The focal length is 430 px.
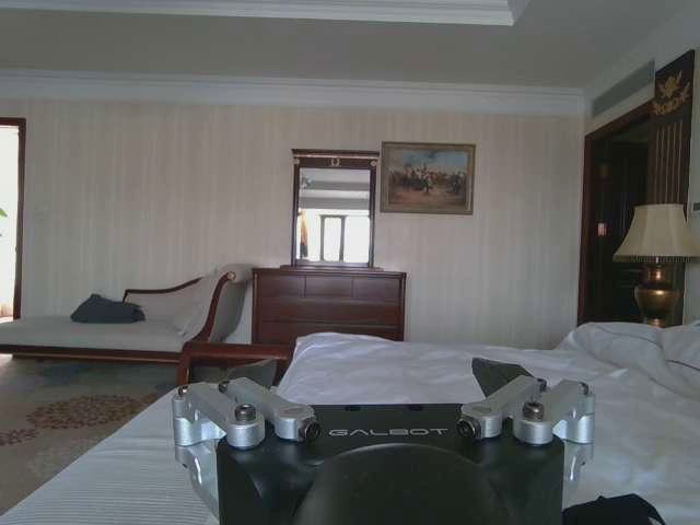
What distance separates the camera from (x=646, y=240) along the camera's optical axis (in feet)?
7.846

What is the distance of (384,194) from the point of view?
372.6cm

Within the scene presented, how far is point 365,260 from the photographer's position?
12.201 ft

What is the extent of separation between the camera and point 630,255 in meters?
2.427

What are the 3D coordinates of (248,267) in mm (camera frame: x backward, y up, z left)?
(-3243, 10, 777)

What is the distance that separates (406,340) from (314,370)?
8.455 ft

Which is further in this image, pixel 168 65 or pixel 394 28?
pixel 168 65

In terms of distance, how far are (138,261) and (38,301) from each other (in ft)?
3.098

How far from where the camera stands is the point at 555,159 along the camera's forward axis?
373.9cm

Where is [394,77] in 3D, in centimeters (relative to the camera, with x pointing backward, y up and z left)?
(-357.8, 159.8, -35.1)

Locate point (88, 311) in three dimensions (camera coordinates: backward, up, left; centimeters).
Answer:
(-336.3, -33.3, 207.5)

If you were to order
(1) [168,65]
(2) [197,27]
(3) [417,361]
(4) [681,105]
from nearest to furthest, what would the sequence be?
1. (3) [417,361]
2. (4) [681,105]
3. (2) [197,27]
4. (1) [168,65]

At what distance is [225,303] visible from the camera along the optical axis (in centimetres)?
314.4

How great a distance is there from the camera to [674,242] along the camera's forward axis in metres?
2.324

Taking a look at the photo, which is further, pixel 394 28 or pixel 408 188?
pixel 408 188

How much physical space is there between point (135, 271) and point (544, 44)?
3.683 metres

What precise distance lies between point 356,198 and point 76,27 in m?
2.340

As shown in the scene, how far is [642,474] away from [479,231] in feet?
10.455

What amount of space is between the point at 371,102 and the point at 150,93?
192.2cm

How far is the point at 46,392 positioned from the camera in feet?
9.358

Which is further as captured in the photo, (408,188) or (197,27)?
(408,188)

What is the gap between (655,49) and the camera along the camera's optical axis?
9.297 ft

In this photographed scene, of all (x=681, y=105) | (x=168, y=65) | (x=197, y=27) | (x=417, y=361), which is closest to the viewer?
(x=417, y=361)
